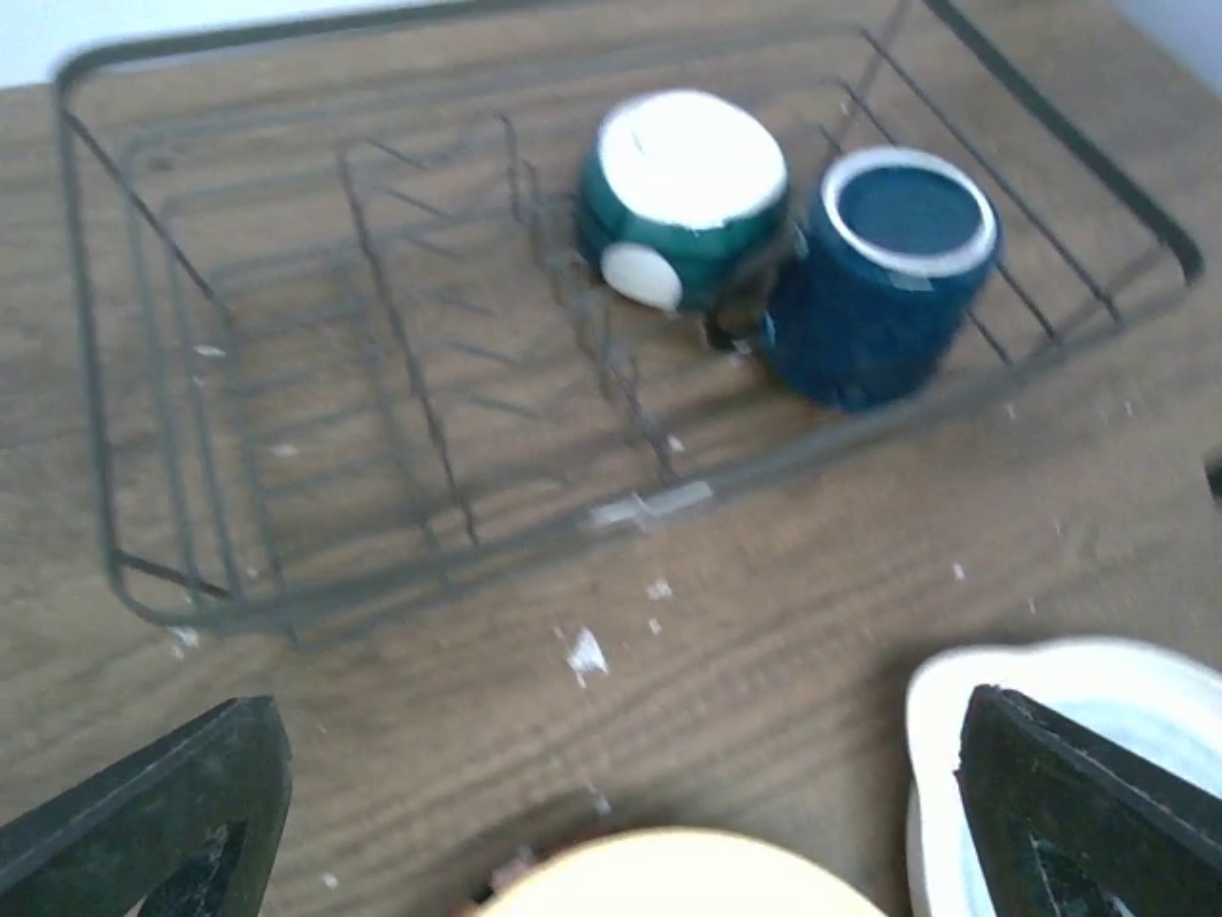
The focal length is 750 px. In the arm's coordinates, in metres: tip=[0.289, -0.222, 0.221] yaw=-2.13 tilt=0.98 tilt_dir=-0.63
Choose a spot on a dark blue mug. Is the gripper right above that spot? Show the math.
Dark blue mug: pixel (898, 249)
Spot straight below the gripper: (565, 849)
Error right in the picture ≈ 0.121 m
Error up in the picture ≈ 0.206 m
Picture right, in the arm's axes = (cos(yaw), sin(yaw)) = (cos(-2.13), sin(-2.13)) = (-0.531, -0.848)
Picture up, in the arm's axes = (-sin(yaw), cos(yaw)) = (0.848, -0.531)
Move = error right · picture right + error up · picture up = 0.121 · (-0.531, -0.848) + 0.206 · (0.848, -0.531) = (0.110, -0.212) m
New position = tip + move = (0.289, -0.222) + (0.110, -0.212) = (0.399, -0.434) m
Distance to move = √(0.110² + (-0.212)²) = 0.239 m
Lined up (within 0.02 m)? 0.239 ≥ 0.02, so no
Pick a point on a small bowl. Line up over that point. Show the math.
Small bowl: pixel (684, 176)
Spot straight below the gripper: (565, 849)
Error right in the picture ≈ 0.044 m
Error up in the picture ≈ 0.275 m
Picture right, in the arm's axes = (cos(yaw), sin(yaw)) = (cos(-2.13), sin(-2.13)) = (-0.531, -0.848)
Picture up, in the arm's axes = (-sin(yaw), cos(yaw)) = (0.848, -0.531)
Move = error right · picture right + error up · picture up = 0.044 · (-0.531, -0.848) + 0.275 · (0.848, -0.531) = (0.210, -0.183) m
New position = tip + move = (0.289, -0.222) + (0.210, -0.183) = (0.499, -0.405) m
Distance to move = √(0.210² + (-0.183)²) = 0.279 m
Lined up to begin with (within 0.02 m)? 0.279 ≥ 0.02, so no
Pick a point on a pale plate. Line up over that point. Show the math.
Pale plate: pixel (1142, 696)
Spot straight below the gripper: (565, 849)
Error right in the picture ≈ 0.240 m
Error up in the picture ≈ 0.056 m
Picture right, in the arm's axes = (cos(yaw), sin(yaw)) = (cos(-2.13), sin(-2.13)) = (-0.531, -0.848)
Picture up, in the arm's axes = (-sin(yaw), cos(yaw)) = (0.848, -0.531)
Move = error right · picture right + error up · picture up = 0.240 · (-0.531, -0.848) + 0.056 · (0.848, -0.531) = (-0.080, -0.233) m
New position = tip + move = (0.289, -0.222) + (-0.080, -0.233) = (0.209, -0.455) m
Distance to move = √((-0.080)² + (-0.233)²) = 0.246 m
Lined up to begin with (within 0.02 m)? 0.246 ≥ 0.02, so no
